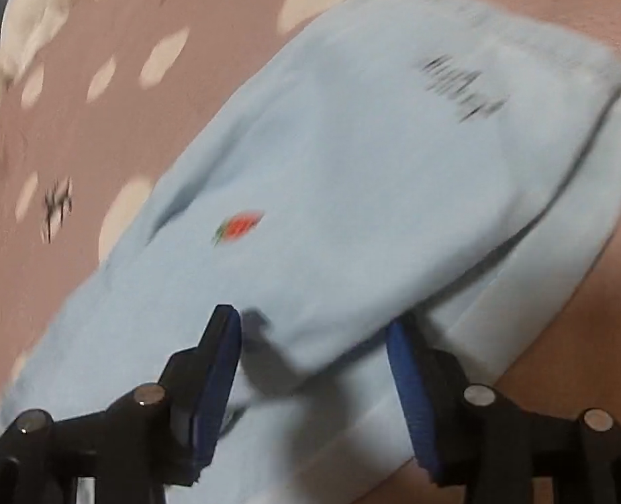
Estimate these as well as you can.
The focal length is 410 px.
Q1. Compute the depth difference, the spot at pixel (71, 74) minus the spot at pixel (310, 267). Use cm.
A1. The gap is 36.5cm.

Q2. Compute the depth difference, the spot at pixel (111, 139) minus the spot at pixel (191, 288). Use cm.
A2. The gap is 20.0cm.

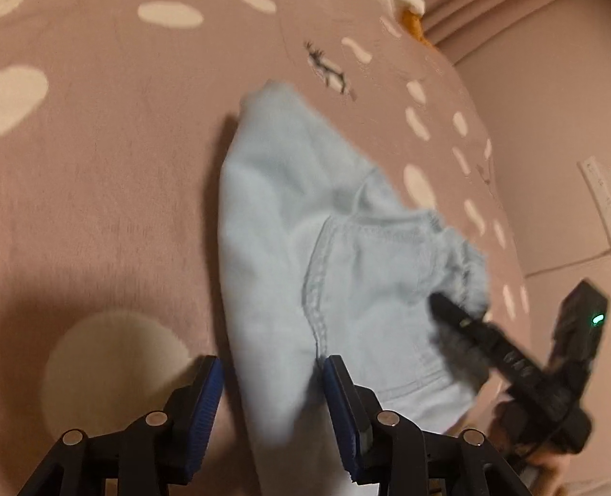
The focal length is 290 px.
Q3. Compute the depth difference, the spot at pixel (158, 319) minus the spot at pixel (135, 423). Use cm.
A3. The gap is 4.8cm.

Q4. Compute the depth difference, the spot at pixel (398, 387) minus the spot at pixel (81, 130). Use cm.
A4. The gap is 5.5cm.

